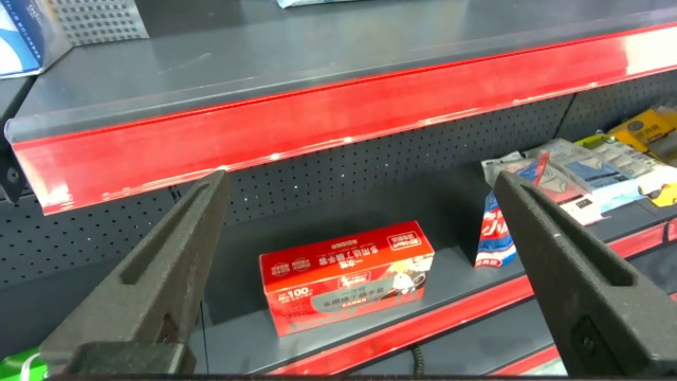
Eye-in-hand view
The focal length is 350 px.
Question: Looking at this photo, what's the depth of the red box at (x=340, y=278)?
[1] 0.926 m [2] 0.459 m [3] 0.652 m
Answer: 2

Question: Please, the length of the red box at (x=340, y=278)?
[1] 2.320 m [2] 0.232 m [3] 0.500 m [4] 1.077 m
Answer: 2

